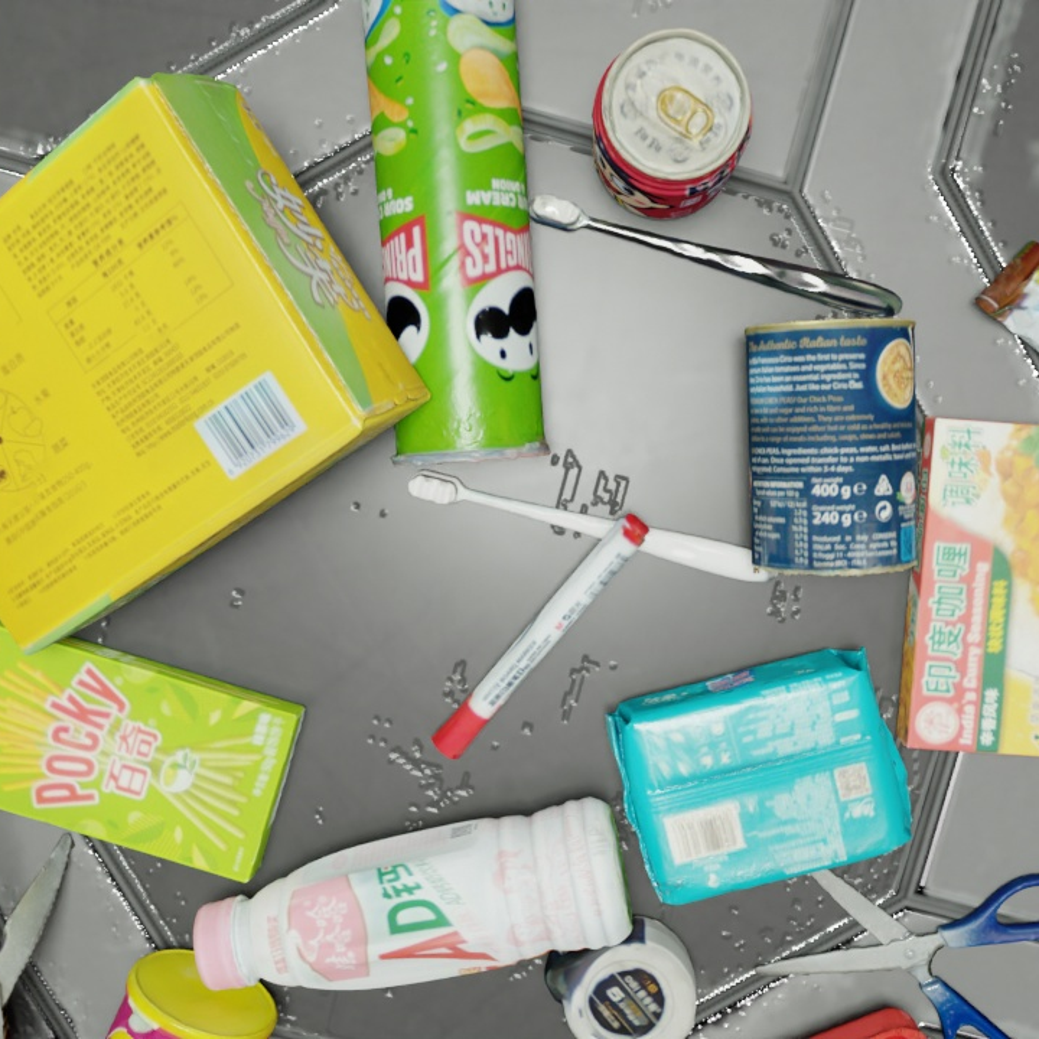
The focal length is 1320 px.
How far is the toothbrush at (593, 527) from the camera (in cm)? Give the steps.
Edge pixels: (410, 483), (769, 573)
Actual size across the line of sight ≈ 17.4 cm
Size in pixels = sqrt((769 - 410)^2 + (573 - 483)^2) = 370 px
Distance = focal length * actual size / size in pixels = 1320 * 17.4 / 370 = 62.1 cm
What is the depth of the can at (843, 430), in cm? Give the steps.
Edge pixels: (829, 318), (829, 575)
Actual size across the line of sight ≈ 11.5 cm
Size in pixels = 575 - 318 = 257 px
Distance = focal length * actual size / size in pixels = 1320 * 11.5 / 257 = 59.1 cm
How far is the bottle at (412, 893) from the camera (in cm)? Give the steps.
Edge pixels: (194, 951), (623, 868)
Actual size across the line of sight ≈ 20.2 cm
Size in pixels = sqrt((623 - 194)^2 + (951 - 868)^2) = 437 px
Distance = focal length * actual size / size in pixels = 1320 * 20.2 / 437 = 61.0 cm
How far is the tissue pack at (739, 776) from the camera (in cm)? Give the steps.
Edge pixels: (623, 810), (894, 741)
Actual size across the line of sight ≈ 13.0 cm
Size in pixels = sqrt((894 - 623)^2 + (810 - 741)^2) = 280 px
Distance = focal length * actual size / size in pixels = 1320 * 13.0 / 280 = 61.3 cm
